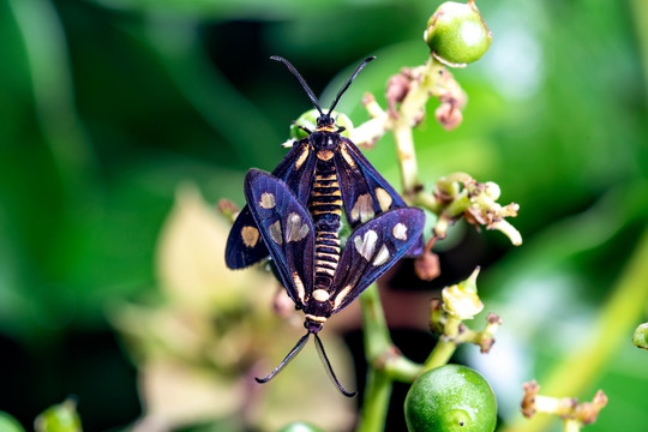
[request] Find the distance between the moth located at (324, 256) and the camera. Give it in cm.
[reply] It's roughly 12.9cm from the lens.
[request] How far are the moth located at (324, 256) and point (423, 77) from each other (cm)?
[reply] My estimate is 2.4cm.
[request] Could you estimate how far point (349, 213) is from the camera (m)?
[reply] Around 0.135m.
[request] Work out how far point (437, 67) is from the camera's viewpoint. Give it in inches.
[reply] Approximately 5.4in.
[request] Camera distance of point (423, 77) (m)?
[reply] Depth: 0.138m.
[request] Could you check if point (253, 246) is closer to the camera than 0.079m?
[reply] no
